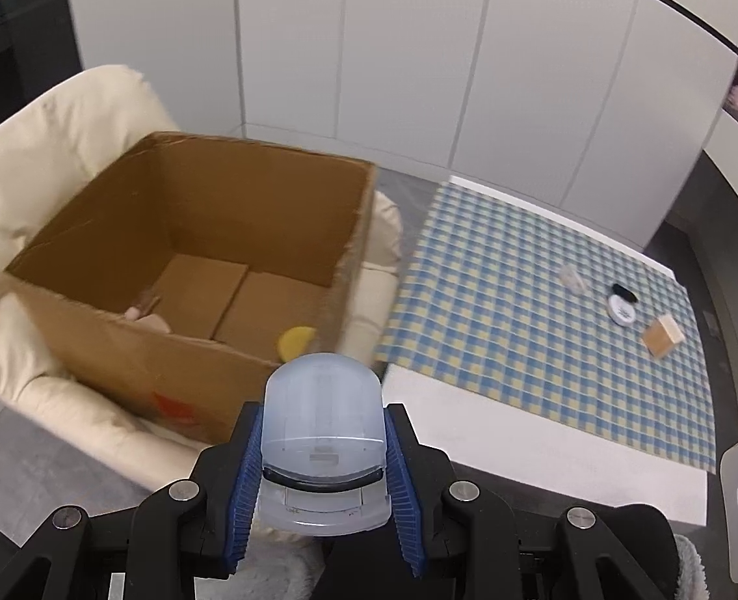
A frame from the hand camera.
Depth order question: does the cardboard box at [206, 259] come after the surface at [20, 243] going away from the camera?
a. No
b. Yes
b.
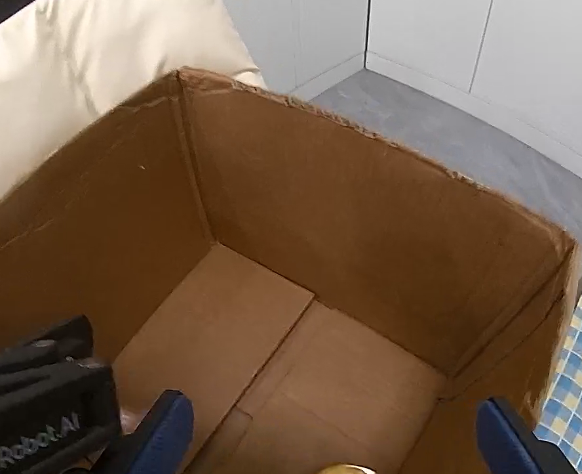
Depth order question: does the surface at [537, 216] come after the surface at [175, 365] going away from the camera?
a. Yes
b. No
b.
